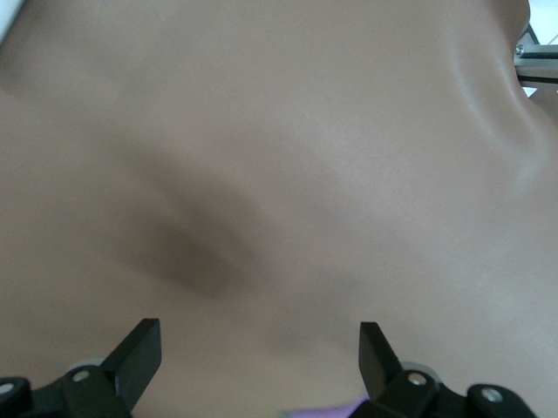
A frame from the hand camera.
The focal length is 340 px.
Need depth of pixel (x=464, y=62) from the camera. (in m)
0.438 metres
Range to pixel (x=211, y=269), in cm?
49.3 centimetres
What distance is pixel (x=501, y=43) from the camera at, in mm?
432 millimetres
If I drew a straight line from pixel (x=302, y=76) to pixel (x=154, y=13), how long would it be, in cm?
17.4 centimetres
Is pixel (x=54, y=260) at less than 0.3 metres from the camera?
no
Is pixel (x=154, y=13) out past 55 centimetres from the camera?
no
